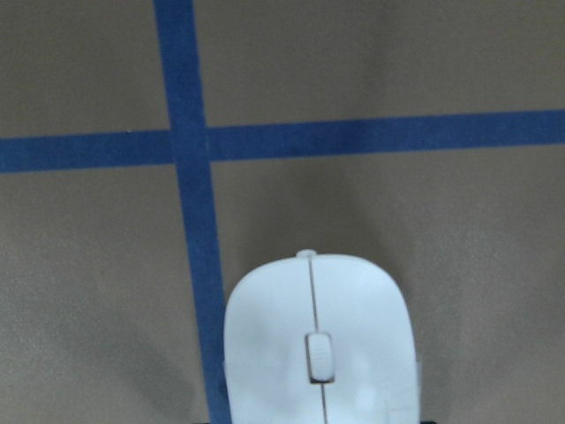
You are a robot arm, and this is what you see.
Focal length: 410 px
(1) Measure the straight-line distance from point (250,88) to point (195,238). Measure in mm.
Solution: 49 millimetres
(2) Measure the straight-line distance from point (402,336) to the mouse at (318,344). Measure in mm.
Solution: 26 millimetres
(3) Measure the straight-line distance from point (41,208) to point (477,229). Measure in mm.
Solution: 136 millimetres
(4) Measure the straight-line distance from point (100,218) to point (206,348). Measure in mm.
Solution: 57 millimetres
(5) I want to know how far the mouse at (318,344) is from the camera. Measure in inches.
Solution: 4.8 inches
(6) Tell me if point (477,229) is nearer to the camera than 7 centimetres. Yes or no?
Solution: No
